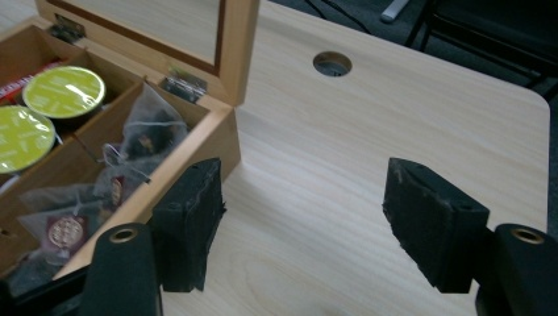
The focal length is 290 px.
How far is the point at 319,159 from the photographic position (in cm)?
28.2

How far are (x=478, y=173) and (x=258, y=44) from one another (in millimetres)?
295

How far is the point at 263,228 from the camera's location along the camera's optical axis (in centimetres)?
24.3

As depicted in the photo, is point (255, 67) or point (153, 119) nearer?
point (153, 119)

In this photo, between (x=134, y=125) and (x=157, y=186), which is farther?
(x=134, y=125)

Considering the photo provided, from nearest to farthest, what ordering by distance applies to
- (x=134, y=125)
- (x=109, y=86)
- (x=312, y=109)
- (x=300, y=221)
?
(x=134, y=125) < (x=300, y=221) < (x=109, y=86) < (x=312, y=109)

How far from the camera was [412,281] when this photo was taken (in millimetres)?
222

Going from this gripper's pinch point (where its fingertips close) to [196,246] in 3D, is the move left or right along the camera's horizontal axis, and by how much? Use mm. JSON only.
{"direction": "left", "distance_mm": 30}

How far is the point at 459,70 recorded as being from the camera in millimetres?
364

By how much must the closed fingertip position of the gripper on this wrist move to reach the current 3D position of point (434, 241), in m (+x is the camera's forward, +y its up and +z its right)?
(-0.041, -0.015, 0.031)

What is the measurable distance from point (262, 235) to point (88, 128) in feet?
0.504

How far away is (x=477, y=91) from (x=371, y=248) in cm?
25.0

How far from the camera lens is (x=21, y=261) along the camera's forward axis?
201mm

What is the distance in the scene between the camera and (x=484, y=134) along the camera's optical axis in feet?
1.008

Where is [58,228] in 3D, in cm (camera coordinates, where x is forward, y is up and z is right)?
(16.3, -4.1, -12.6)

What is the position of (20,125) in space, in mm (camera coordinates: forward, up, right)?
(205, 23, -186)

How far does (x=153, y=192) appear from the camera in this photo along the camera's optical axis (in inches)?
6.91

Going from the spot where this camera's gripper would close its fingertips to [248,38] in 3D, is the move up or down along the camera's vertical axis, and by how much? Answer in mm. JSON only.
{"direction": "up", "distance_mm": 86}

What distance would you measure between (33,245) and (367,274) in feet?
0.815

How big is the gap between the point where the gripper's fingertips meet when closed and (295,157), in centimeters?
17.1

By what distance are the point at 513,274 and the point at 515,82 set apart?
1651mm

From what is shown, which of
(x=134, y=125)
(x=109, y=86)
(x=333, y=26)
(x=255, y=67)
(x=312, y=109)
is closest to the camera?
(x=134, y=125)

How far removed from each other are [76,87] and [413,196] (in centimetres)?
25.2

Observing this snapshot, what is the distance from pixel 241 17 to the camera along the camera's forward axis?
7.18 inches

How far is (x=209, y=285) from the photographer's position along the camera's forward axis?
0.217m

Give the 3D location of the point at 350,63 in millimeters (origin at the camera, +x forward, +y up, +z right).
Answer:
(365, 120, 92)

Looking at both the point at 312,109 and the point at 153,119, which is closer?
the point at 153,119
